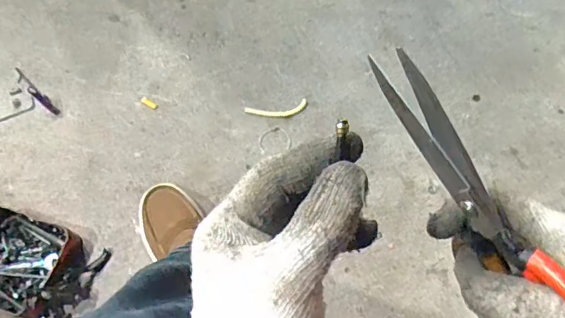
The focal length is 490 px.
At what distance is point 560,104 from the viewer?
3.090ft

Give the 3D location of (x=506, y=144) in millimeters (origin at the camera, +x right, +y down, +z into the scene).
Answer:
(423, -28, 914)

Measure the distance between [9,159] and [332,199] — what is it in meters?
0.841

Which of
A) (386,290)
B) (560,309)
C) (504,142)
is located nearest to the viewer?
(560,309)

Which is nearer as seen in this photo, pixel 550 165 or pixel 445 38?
pixel 550 165

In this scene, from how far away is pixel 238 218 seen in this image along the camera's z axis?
255 mm

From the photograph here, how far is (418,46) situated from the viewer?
0.982m

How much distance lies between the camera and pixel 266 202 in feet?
0.847

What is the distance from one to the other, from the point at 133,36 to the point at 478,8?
72.3 centimetres

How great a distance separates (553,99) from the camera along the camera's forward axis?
3.103ft

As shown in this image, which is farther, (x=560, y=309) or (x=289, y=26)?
(x=289, y=26)

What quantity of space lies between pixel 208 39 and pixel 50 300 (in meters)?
0.559

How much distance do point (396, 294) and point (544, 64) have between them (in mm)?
559

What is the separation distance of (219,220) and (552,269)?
179mm

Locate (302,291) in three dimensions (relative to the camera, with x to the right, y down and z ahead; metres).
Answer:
(0.009, 0.062, 0.228)

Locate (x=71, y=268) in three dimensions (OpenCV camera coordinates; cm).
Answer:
(-35.0, 18.1, 80.9)

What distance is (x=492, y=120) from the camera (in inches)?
36.79

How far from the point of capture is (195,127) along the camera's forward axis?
3.044 feet

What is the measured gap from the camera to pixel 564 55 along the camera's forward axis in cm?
97.7

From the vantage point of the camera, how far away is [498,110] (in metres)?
0.943

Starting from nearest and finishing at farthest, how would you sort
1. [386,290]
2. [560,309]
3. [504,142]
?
[560,309] < [386,290] < [504,142]

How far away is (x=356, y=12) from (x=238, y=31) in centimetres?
25.2
